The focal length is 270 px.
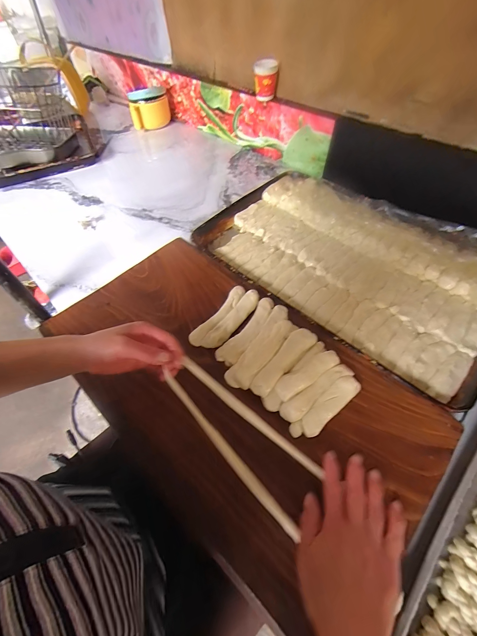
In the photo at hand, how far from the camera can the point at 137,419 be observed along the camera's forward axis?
1.304 feet

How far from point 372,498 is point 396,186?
771 mm

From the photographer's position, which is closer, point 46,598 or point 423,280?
point 46,598

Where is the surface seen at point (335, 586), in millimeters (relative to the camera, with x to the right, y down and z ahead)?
(91, 253, 263)

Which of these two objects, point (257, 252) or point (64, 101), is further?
point (64, 101)

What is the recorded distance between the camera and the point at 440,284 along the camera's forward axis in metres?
0.573

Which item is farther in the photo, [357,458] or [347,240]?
[347,240]

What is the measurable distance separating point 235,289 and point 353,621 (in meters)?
0.432

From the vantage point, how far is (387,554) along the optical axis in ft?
0.937

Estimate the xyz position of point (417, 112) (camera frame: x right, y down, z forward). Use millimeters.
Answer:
(408, -470, 644)

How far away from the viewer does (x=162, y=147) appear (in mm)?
1016

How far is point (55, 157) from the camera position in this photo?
855 mm

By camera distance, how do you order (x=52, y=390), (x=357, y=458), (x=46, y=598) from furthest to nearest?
(x=52, y=390), (x=357, y=458), (x=46, y=598)

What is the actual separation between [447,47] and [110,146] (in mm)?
1001

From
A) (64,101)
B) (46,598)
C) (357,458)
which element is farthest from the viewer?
(64,101)

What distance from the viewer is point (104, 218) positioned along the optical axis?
76.2cm

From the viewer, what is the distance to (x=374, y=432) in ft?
1.246

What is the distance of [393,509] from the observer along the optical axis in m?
0.322

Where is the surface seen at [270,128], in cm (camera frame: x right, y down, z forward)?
(9.9, -60.6, 87.6)

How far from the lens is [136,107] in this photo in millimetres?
1019

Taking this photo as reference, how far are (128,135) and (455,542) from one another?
55.41 inches

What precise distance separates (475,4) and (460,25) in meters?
0.027

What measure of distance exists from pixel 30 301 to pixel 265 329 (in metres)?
0.482
